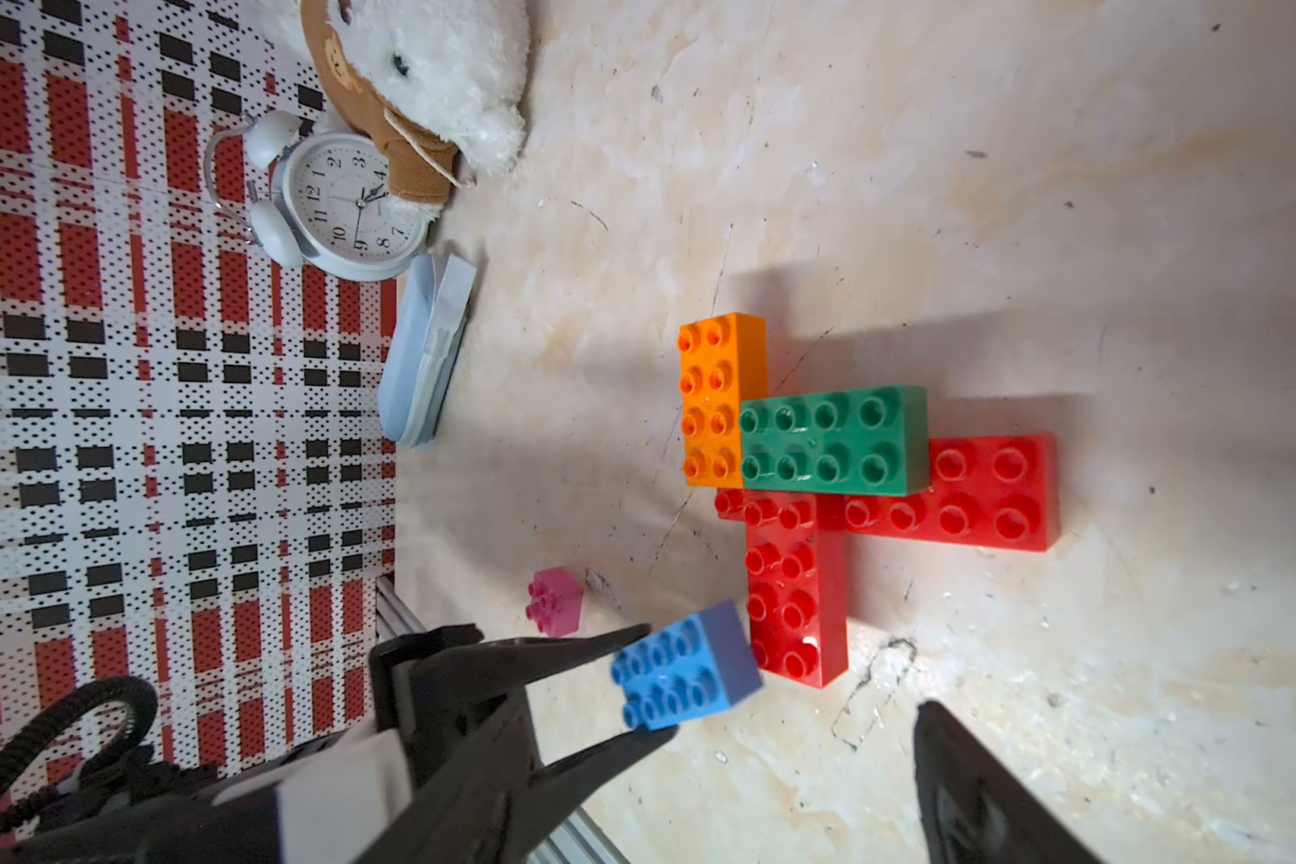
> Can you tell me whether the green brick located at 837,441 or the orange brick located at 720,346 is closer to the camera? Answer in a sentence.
In this photo, of the green brick located at 837,441 and the orange brick located at 720,346, the one closer to the camera is the green brick.
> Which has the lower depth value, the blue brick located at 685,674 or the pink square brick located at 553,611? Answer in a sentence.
Measured from the camera, the closer of the blue brick located at 685,674 and the pink square brick located at 553,611 is the blue brick.
